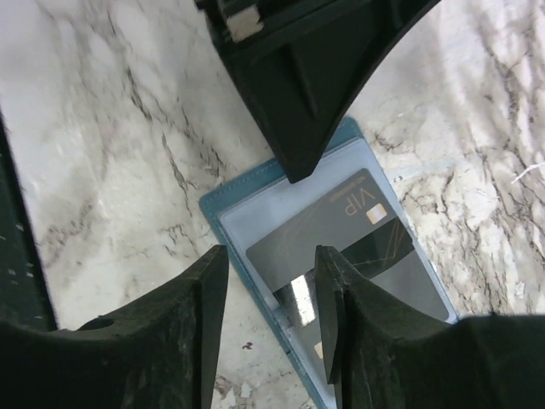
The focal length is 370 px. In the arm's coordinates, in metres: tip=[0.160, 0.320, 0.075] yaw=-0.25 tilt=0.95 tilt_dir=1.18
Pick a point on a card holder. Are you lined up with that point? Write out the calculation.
Card holder: pixel (272, 216)
Going straight down, the gripper lands at: (255, 246)
Gap right in the picture ≈ 0.009 m
Gap up in the picture ≈ 0.017 m
Picture right, in the arm's axes = (cos(yaw), sin(yaw)) = (cos(-0.25), sin(-0.25)) = (0.969, -0.247)
Picture up, in the arm's axes = (-sin(yaw), cos(yaw)) = (0.247, 0.969)
Move = gap right × picture right + gap up × picture up = 0.009 × (0.969, -0.247) + 0.017 × (0.247, 0.969) = (0.013, 0.014) m
Goal = tip + move = (0.160, 0.320) + (0.013, 0.014) = (0.173, 0.334) m
Length of the move = √(0.013² + 0.014²) = 0.019 m
Lined up (within 0.02 m)? 0.019 < 0.02, so yes
